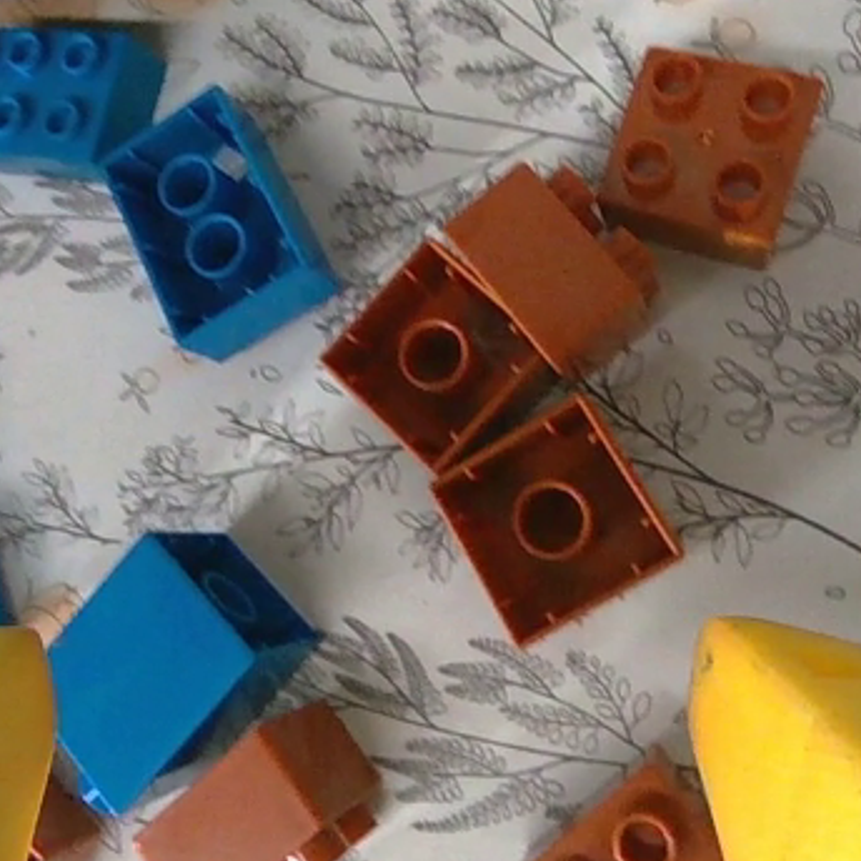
Given the orange-brown lego at (712,141) and the blue lego at (183,647), which one is closer to the end-effector's fingertips?
1. the blue lego
2. the orange-brown lego
1.
Which horizontal side of the robot's hand does the orange lego at (266,822) occupy in the photo?
1. right
2. left
2.
To reach the orange lego at (266,822), which vertical direction in the picture must the blue lego at (183,647) travel?
1. down
2. up
1.
